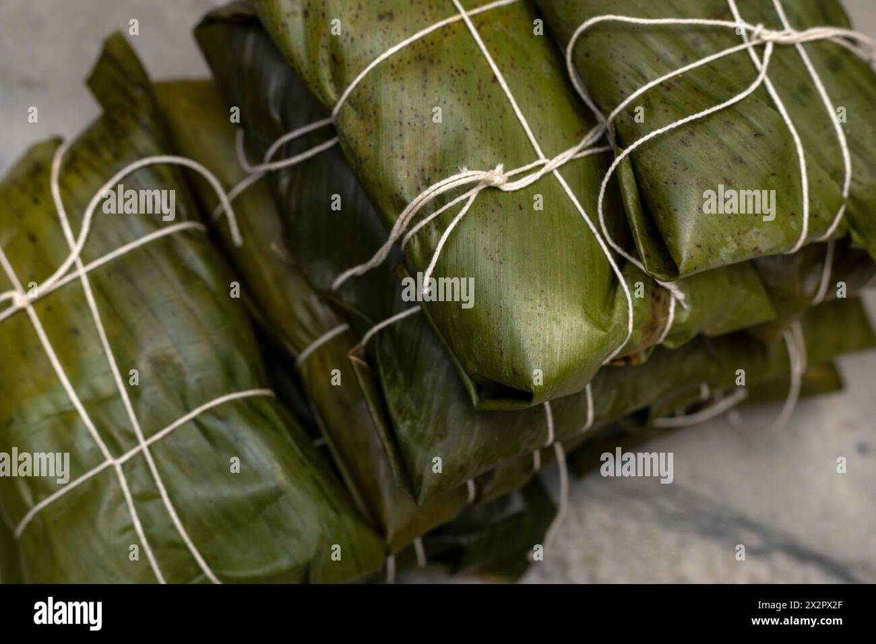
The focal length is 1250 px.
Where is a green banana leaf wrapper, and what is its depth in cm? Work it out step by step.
Pixel: (300, 319)
Edges: (174, 84), (412, 536)
Size in the image = √((412 − 174)² + (536 − 84)²) = 511 px
True size ≈ 18.0 cm
Distance from the camera = focal length × true size ÷ size in the image = 1250 × 18.0 ÷ 511 = 44.0 cm
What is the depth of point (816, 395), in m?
0.513
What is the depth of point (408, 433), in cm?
40.2
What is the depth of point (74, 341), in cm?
41.1
